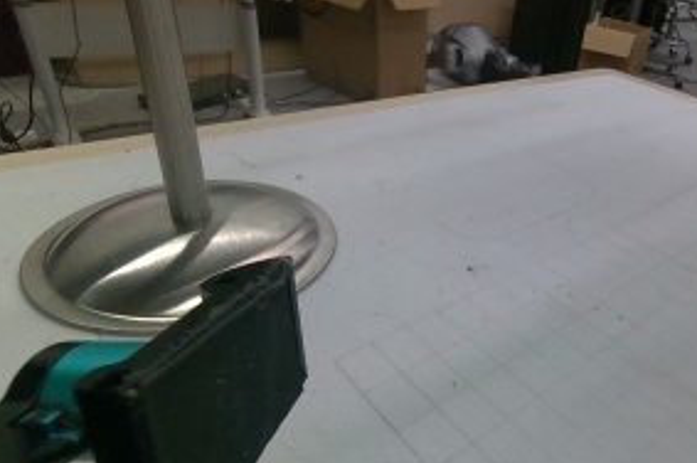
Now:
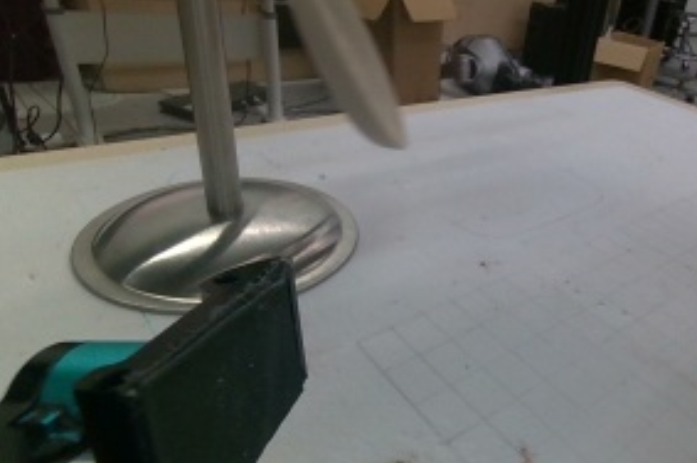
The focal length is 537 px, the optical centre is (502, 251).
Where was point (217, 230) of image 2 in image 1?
[183, 239]
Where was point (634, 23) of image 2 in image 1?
[621, 8]
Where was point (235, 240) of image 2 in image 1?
[202, 250]
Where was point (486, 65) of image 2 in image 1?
[473, 53]
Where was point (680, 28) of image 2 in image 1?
[668, 13]
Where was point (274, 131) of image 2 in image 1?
[249, 129]
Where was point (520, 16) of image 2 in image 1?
[507, 3]
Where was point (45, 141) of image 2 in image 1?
[18, 139]
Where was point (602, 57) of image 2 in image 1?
[590, 44]
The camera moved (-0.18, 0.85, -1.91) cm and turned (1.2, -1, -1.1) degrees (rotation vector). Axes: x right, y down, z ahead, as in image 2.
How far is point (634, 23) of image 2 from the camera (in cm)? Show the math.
Match in image 1: (621, 8)
Lens distortion: small
With the camera's turn undone = (621, 8) rotated by (-1.2, 1, 1.1) degrees = (634, 23)
Disparity in x = 634 − 634 = 0 px, too small to triangulate
Depth by eye ≈ 350.6 cm
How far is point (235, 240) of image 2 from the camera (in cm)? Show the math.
Match in image 1: (202, 250)
Lens distortion: small
With the camera's turn undone = (202, 250) rotated by (-1.2, 1, 1.1) degrees = (214, 256)
Disparity in x = 214 − 235 = -21 px
Pixels from centre = 214 − 502 = -288 px
Depth = (focal length × move right − pixels from centre × move ahead) / disparity = (537 × (-0.18) − (-288) × (-1.91)) / (-21) = (-96.66 − 550.08) / (-21) = -646.74 / (-21) = 30.8 cm
